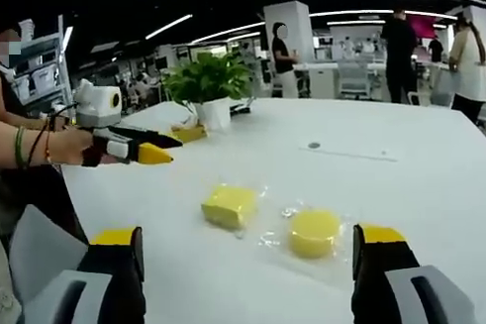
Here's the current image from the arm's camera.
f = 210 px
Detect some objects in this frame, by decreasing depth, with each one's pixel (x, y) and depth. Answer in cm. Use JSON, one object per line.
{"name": "white office chair", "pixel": [276, 85], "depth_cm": 335.5}
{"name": "white cabinet", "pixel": [323, 81], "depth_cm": 299.7}
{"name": "white office chair", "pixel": [354, 80], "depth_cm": 273.9}
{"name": "yellow box", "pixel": [187, 135], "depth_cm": 78.2}
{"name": "green potted plant", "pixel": [208, 83], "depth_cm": 73.0}
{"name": "square yellow sponge", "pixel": [228, 207], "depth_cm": 34.9}
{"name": "round yellow sponge", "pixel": [313, 233], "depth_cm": 26.6}
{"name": "yellow box", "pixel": [123, 237], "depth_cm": 8.5}

